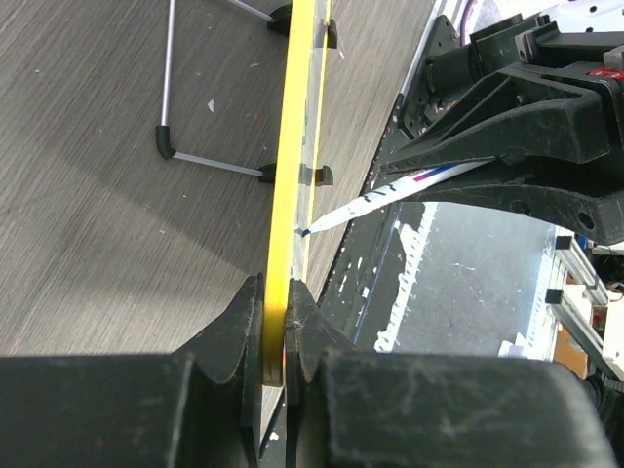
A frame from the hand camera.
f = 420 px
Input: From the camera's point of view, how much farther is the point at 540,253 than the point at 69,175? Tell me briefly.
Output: 520 mm.
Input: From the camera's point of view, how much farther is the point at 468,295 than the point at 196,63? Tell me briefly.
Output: 275 mm.
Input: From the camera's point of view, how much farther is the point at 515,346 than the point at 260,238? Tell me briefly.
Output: 319 mm.
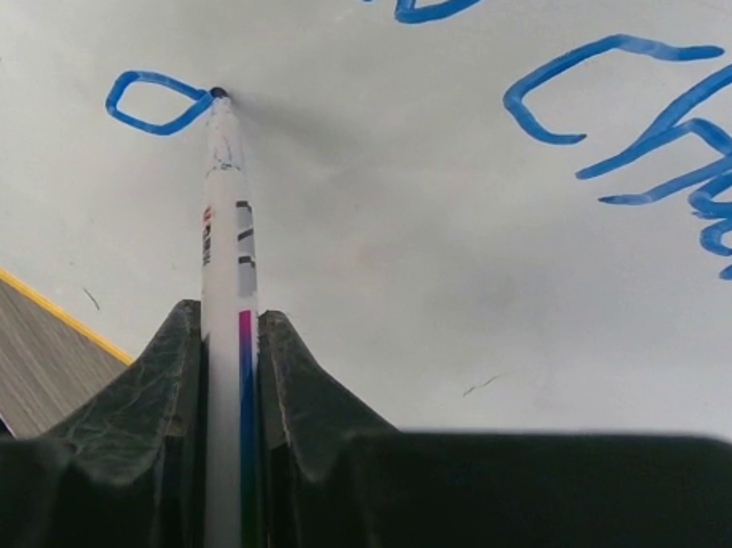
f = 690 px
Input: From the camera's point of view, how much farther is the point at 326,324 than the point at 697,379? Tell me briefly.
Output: 38 mm.
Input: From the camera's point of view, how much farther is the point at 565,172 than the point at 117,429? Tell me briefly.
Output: 76 mm.
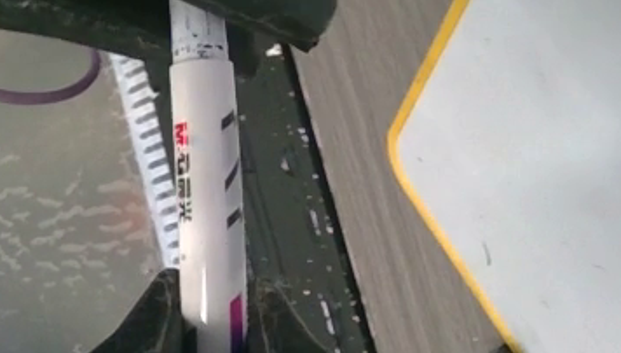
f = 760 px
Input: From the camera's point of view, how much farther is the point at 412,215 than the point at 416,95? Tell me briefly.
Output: 71 mm.
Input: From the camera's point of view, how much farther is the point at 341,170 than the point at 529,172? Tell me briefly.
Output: 142 mm.
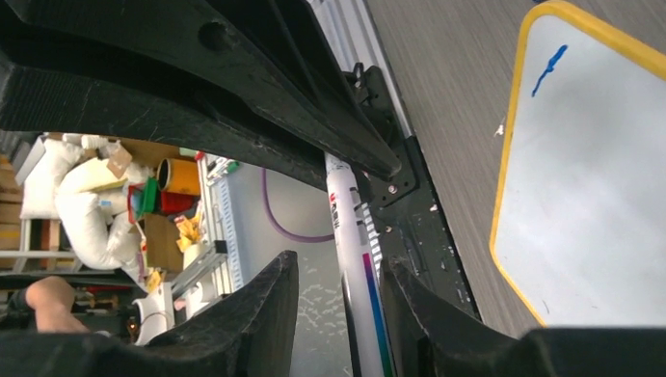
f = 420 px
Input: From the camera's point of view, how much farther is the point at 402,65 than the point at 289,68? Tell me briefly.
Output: 427 mm.
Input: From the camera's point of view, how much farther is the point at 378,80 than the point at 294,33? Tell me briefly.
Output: 425 mm.
